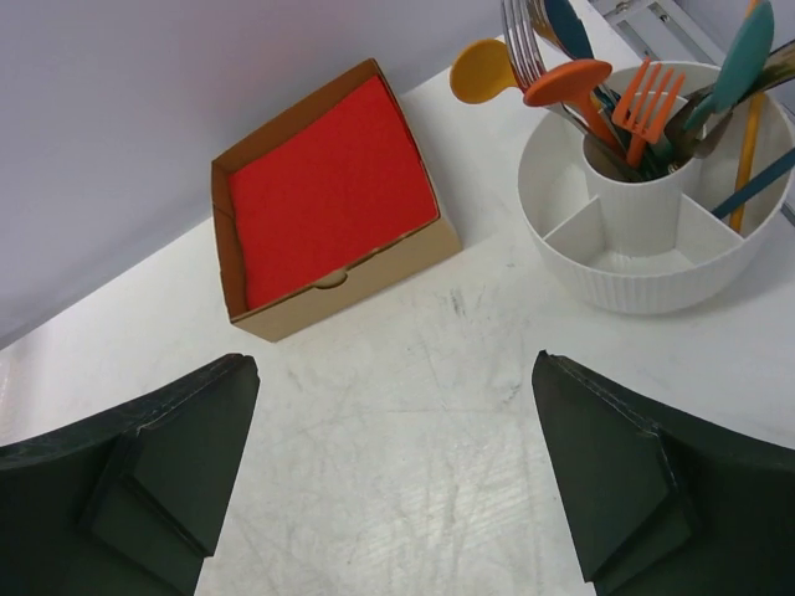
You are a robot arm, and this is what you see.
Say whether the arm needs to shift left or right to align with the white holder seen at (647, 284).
My answer: right.
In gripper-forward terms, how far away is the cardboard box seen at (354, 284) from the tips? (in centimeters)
Still 20.0 cm.
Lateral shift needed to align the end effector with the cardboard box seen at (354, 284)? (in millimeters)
Approximately 32 mm to the left.
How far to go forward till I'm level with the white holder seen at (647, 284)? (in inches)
4.0 in.
